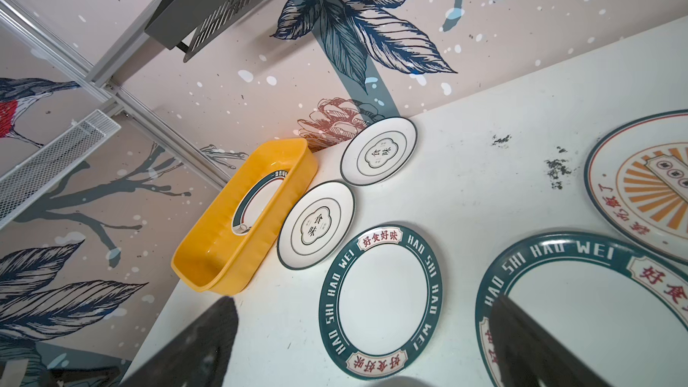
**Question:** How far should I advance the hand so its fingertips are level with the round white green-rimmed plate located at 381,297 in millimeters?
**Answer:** 169 mm

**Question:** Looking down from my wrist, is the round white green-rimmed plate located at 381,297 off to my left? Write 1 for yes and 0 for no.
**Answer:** 0

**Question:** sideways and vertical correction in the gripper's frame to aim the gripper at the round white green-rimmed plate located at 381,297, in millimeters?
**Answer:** right by 27 mm, then down by 221 mm

